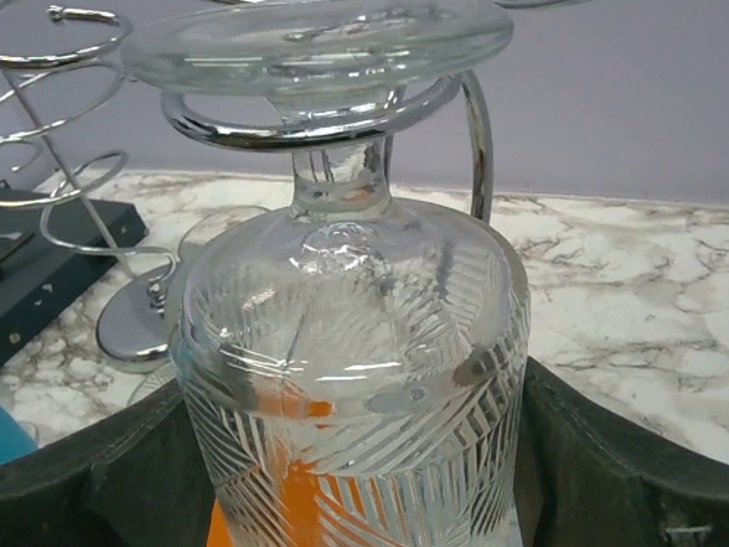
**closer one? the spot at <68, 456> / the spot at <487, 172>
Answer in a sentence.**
The spot at <68, 456> sits closer.

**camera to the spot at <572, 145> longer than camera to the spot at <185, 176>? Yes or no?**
no

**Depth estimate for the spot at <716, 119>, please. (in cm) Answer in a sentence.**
The spot at <716, 119> sits about 52.0 cm away.

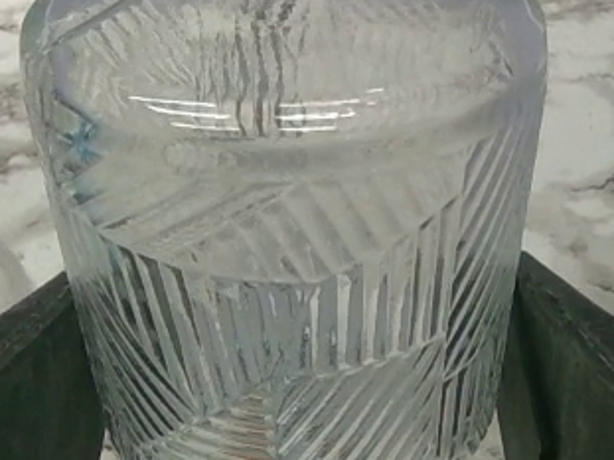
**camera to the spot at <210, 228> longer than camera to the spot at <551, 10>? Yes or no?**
no

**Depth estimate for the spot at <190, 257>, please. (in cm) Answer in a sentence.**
The spot at <190, 257> sits about 9.4 cm away.

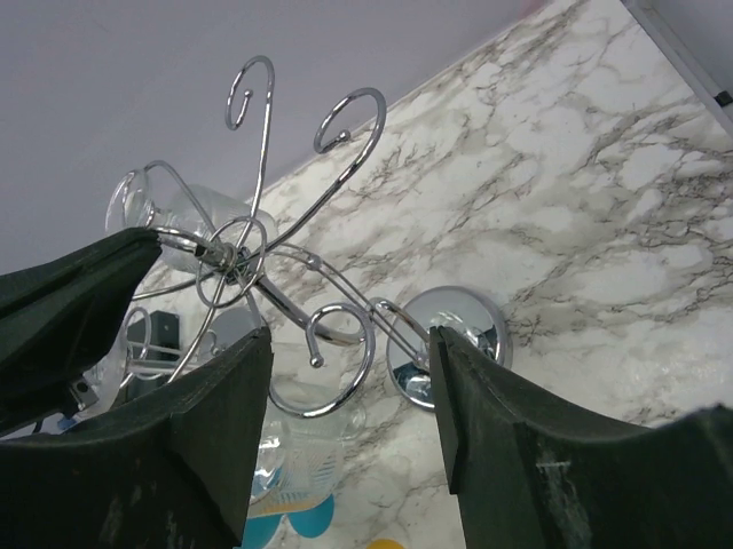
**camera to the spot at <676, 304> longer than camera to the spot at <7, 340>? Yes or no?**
yes

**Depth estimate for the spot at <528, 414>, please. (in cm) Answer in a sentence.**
The spot at <528, 414> sits about 7.6 cm away.

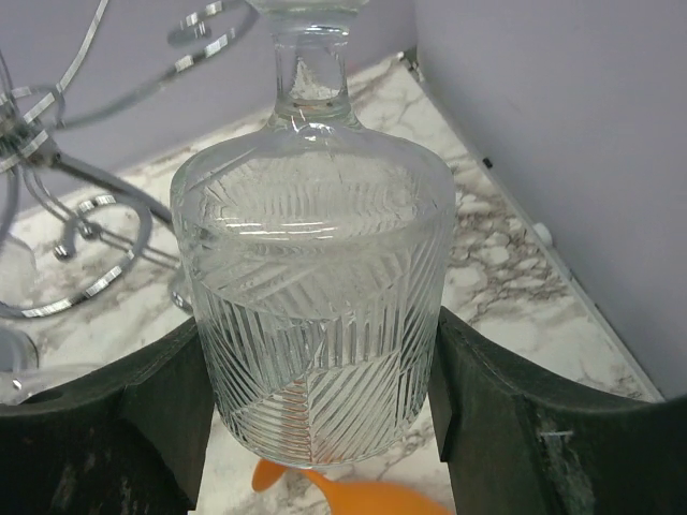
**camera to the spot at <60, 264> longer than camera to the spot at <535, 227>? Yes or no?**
yes

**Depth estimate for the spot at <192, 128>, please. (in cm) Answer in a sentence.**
The spot at <192, 128> sits about 63.6 cm away.

